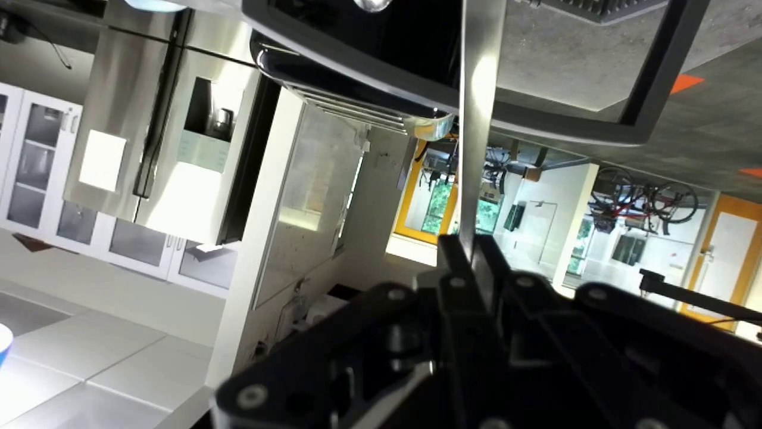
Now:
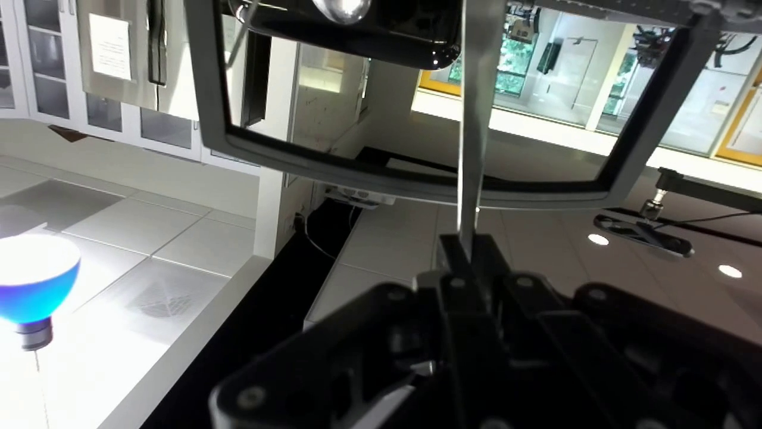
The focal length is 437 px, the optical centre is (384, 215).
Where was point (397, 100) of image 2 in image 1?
[372, 242]
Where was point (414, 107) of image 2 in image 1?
[388, 250]
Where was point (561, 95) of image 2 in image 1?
[527, 252]
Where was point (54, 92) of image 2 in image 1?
[30, 202]
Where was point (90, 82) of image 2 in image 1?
[71, 191]
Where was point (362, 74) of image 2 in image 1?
[341, 212]
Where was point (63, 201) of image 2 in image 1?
[1, 315]
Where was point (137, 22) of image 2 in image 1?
[135, 140]
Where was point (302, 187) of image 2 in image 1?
[269, 313]
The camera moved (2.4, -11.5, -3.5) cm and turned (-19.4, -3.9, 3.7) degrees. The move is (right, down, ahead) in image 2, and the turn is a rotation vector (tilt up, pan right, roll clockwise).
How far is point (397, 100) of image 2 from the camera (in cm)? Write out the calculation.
In image 1: (372, 242)
Lens distortion: small
Corrected for the turn = (372, 242) rotated by (19.4, 3.9, -3.7) degrees = (399, 91)
Disparity in y = 91 - 100 = -9 px, too small to triangulate
Estimated depth ≈ 471.9 cm
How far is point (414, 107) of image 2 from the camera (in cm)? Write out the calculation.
In image 1: (388, 250)
Lens distortion: small
Corrected for the turn = (388, 250) rotated by (19.4, 3.9, -3.7) degrees = (416, 98)
Disparity in y = 98 - 107 = -9 px, too small to triangulate
Estimated depth ≈ 476.5 cm
